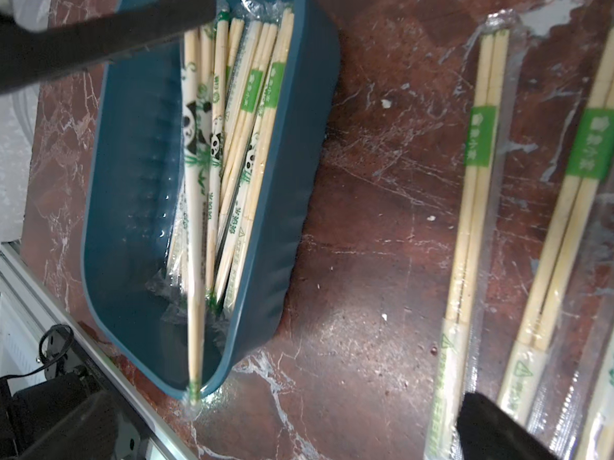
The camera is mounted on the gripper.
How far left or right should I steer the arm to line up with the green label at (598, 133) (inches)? Right: 5.0 in
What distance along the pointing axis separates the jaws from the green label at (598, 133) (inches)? Approx. 3.1 in
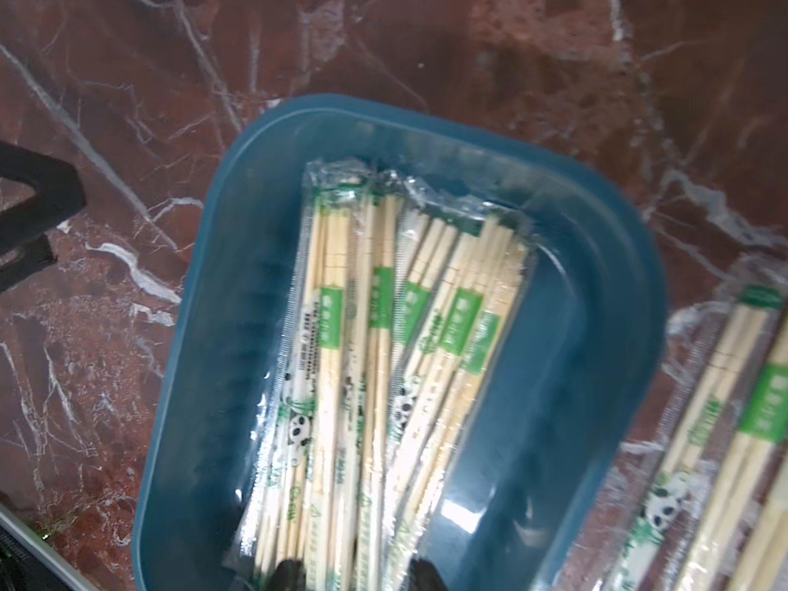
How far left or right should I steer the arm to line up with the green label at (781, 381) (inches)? Right: 6.2 in
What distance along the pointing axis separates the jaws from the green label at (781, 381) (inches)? Approx. 2.8 in
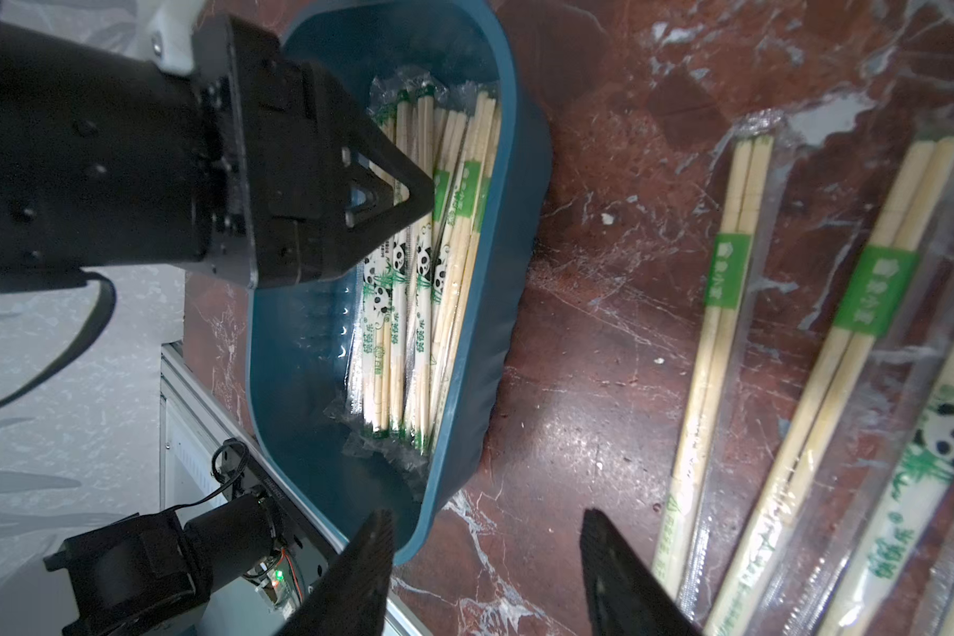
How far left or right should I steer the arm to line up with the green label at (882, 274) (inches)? Right: 5.1 in
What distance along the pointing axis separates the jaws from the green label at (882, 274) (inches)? Approx. 1.9 in
